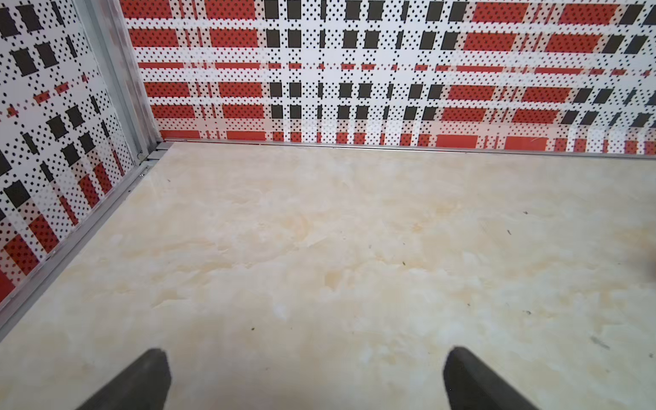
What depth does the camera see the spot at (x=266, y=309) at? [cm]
The depth is 23.3 cm.
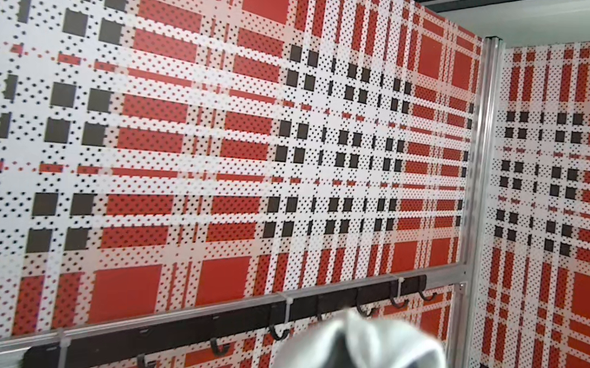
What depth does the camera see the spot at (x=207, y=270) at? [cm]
The depth is 57.6 cm.
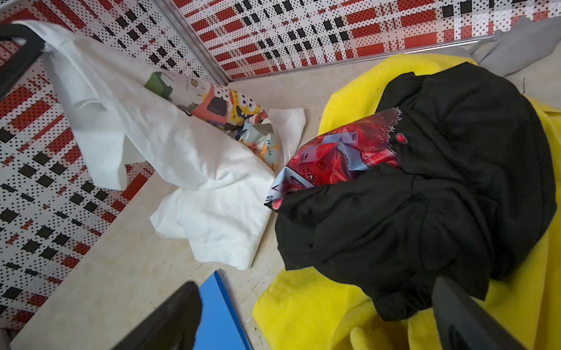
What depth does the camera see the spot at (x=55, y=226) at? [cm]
The depth is 66.0 cm.
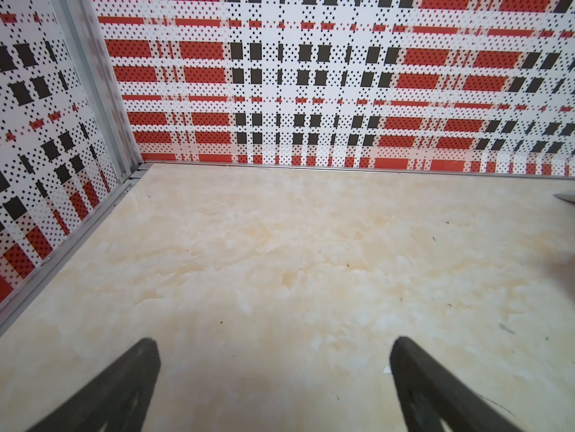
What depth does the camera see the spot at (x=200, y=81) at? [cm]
The depth is 40.5 cm.
